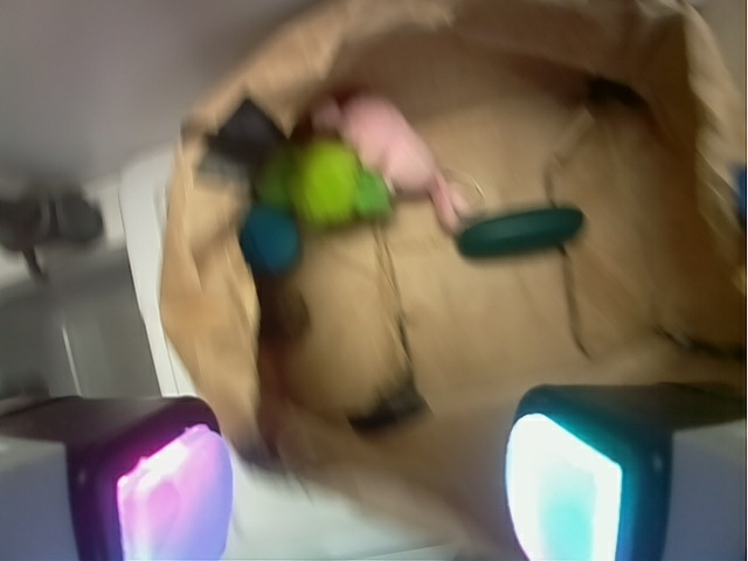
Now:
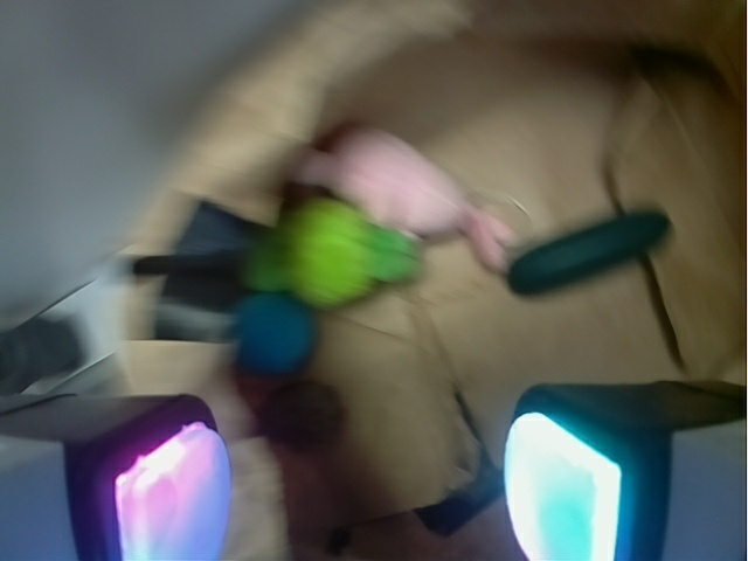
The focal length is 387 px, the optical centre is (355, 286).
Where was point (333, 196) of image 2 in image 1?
[340, 138]
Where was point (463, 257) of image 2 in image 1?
[426, 217]
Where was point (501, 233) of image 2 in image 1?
[459, 204]
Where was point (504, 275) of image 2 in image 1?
[455, 237]
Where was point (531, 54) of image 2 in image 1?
[510, 73]
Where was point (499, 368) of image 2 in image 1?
[437, 310]
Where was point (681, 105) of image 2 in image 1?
[619, 137]
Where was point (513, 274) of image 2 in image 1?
[463, 238]
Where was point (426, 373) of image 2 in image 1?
[379, 303]
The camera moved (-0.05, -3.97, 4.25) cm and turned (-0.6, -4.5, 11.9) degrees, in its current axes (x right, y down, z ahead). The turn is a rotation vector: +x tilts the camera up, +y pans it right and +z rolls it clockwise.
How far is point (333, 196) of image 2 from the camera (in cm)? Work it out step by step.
Same point in image 1: (340, 138)
Lens distortion: small
With the camera's turn undone = (340, 138) rotated by (0.6, 4.5, -11.9) degrees = (340, 137)
Shift in y = 137 - 196 = -59 px
Pixels from centre = 137 - 286 = -149 px
Depth = (focal length * move down - pixels from centre * move ahead) / shift = (387 * (-3.97) - (-149) * 4.25) / (-59) = (-1536.39 - (-633.25)) / (-59) = -903.14 / (-59) = 15.3 cm
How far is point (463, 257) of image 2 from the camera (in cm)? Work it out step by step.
Same point in image 1: (426, 217)
Lens distortion: small
With the camera's turn undone = (426, 217) rotated by (0.6, 4.5, -11.9) degrees = (441, 195)
Shift in y = 195 - 257 = -62 px
Pixels from centre = 195 - 286 = -91 px
Depth = (focal length * move down - pixels from centre * move ahead) / shift = (387 * (-3.97) - (-91) * 4.25) / (-62) = (-1536.39 - (-386.75)) / (-62) = -1149.64 / (-62) = 18.5 cm
